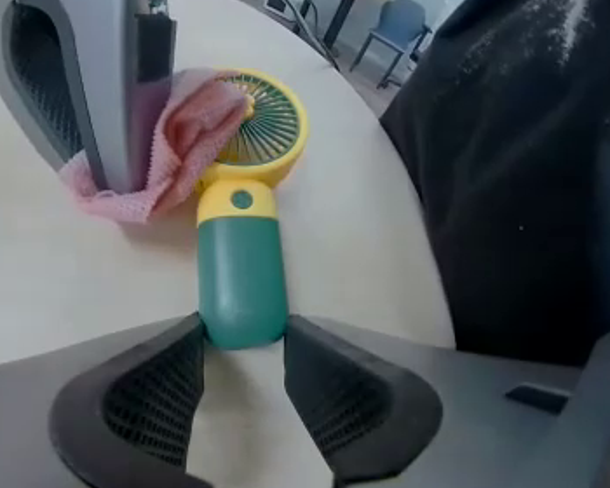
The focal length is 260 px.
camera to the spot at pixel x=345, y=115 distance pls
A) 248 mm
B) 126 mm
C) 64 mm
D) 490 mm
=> A)
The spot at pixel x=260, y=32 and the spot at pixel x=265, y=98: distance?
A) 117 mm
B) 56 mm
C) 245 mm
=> C)
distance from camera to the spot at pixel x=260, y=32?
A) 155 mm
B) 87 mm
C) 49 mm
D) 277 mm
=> D)
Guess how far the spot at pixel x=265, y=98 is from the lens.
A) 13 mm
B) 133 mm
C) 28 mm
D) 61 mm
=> B)
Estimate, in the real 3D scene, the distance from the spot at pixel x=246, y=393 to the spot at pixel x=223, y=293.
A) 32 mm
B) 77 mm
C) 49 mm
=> C)
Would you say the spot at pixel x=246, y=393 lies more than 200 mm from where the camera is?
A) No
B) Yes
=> A)
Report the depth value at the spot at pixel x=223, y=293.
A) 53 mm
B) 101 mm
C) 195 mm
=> B)
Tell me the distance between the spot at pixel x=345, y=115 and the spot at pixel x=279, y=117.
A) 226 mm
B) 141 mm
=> B)
